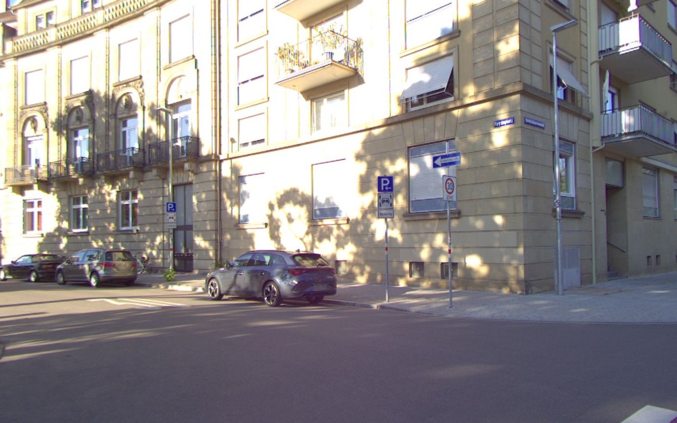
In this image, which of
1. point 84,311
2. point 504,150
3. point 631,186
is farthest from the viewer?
point 631,186

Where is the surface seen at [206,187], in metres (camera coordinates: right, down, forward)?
(-6.29, -1.08, 22.61)

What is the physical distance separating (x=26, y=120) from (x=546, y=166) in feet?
104

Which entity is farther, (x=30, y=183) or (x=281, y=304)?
(x=30, y=183)

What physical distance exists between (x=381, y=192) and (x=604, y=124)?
9149 mm

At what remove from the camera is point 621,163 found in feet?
61.3

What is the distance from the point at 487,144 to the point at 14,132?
102 feet

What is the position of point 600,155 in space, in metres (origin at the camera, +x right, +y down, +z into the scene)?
(8.97, -1.84, 17.05)

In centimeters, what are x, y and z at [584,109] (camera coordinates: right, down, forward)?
(785, -310, 1589)

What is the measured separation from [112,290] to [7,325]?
23.8 ft

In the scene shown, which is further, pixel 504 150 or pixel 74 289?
pixel 74 289

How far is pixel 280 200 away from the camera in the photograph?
2010 cm

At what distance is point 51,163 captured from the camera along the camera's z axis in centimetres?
2930

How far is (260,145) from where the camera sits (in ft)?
67.9

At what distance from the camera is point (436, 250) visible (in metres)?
15.1

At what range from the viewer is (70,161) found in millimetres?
29138

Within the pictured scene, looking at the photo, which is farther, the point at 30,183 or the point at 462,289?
the point at 30,183

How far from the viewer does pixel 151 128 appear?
2516cm

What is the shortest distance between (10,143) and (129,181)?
1191 cm

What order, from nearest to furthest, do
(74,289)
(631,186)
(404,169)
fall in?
(404,169) → (74,289) → (631,186)

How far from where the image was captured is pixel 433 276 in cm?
1516

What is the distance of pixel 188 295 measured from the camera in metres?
14.8

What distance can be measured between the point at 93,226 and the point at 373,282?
19.2 m
